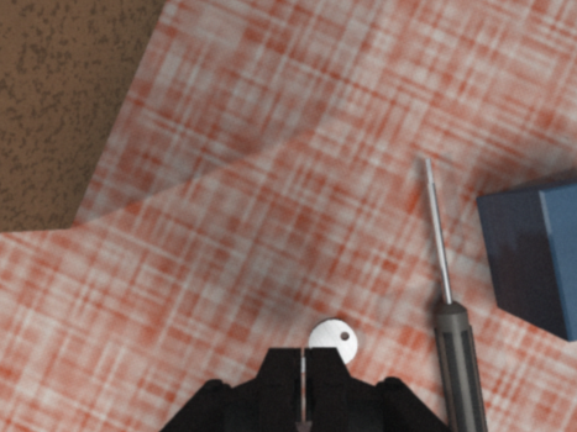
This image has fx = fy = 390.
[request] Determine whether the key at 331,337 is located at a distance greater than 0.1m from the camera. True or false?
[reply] True.
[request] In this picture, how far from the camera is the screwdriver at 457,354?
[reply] Around 0.149m.
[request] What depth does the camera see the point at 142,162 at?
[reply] Around 0.169m.
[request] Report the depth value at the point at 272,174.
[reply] Around 0.166m.
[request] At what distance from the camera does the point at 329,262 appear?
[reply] Around 0.165m.
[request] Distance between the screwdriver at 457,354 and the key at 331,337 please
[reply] Around 0.049m.
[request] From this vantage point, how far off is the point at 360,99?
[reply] Around 0.164m.
